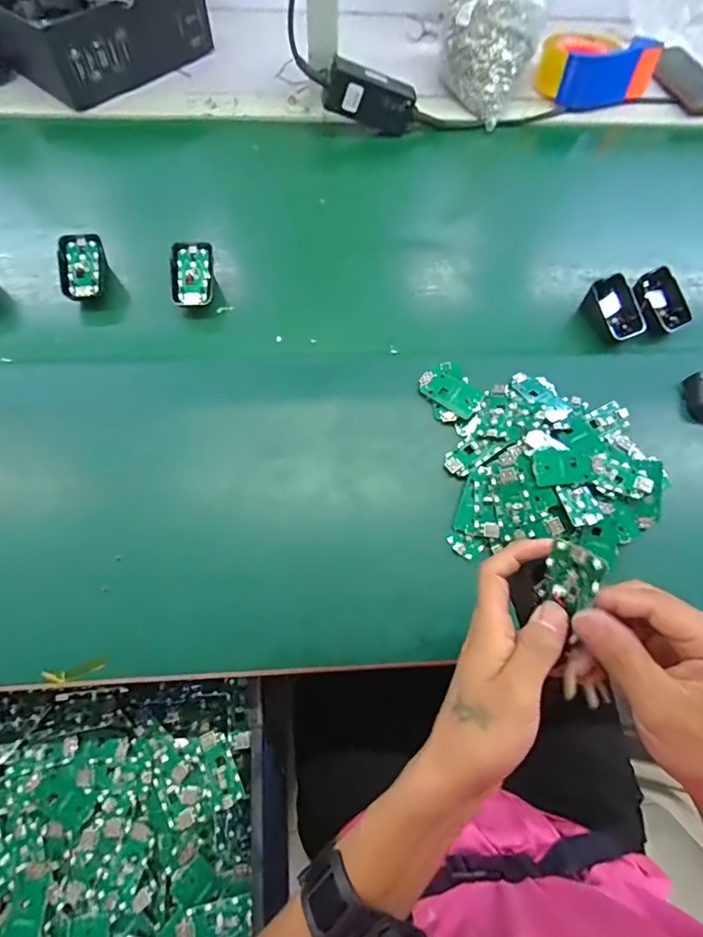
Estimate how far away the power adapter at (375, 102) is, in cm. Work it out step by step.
Opposite edges: (327, 82), (413, 117)
True size ≈ 12.1 cm
Size in pixels = √((413 − 327)² + (117 − 82)²) = 93 px
Focal length ≈ 480 px
Depth = focal length × true size / size in pixels = 480 × 12.1 / 93 = 62.5 cm
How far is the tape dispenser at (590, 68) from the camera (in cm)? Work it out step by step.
Opposite edges: (535, 69), (653, 77)
True size ≈ 16.9 cm
Size in pixels = √((653 − 535)² + (77 − 69)²) = 118 px
Depth = focal length × true size / size in pixels = 480 × 16.9 / 118 = 68.7 cm
